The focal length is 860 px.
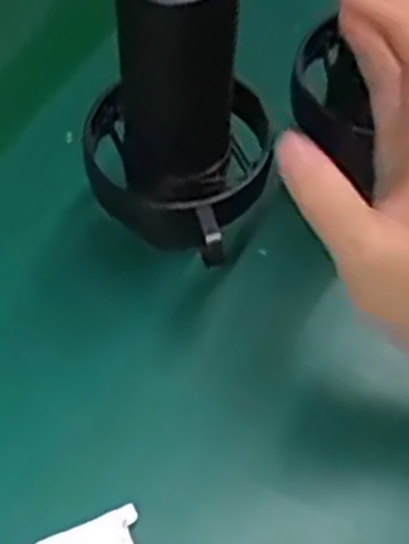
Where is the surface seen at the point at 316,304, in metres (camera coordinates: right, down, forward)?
(0.064, 0.019, 0.507)

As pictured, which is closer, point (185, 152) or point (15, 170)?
point (185, 152)

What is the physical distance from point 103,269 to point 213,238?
0.105 metres

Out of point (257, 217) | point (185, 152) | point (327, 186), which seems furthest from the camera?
point (257, 217)

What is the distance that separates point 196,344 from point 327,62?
174 mm

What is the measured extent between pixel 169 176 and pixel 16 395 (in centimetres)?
15.5

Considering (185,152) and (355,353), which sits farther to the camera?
(355,353)

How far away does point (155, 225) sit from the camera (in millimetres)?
465

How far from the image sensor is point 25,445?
1.602 ft

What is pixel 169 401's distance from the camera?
1.680ft

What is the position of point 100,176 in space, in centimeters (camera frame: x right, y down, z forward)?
(-5.4, -4.9, 45.0)

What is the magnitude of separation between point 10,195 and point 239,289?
0.471ft

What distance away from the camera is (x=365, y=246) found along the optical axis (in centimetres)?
34.2

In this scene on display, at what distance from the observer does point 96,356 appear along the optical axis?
50.6 cm

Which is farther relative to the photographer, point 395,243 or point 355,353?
point 355,353

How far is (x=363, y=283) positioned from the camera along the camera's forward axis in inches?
14.01

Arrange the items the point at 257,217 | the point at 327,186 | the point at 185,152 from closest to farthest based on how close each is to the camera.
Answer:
the point at 327,186 → the point at 185,152 → the point at 257,217

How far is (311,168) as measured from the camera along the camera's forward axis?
13.08 inches

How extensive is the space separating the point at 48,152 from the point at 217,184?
0.111 m

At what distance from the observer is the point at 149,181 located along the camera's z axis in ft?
1.523

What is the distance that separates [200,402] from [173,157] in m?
0.150

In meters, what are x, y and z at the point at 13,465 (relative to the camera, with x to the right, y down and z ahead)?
(-0.110, 0.111, 0.480)

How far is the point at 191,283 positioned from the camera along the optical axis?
0.515m
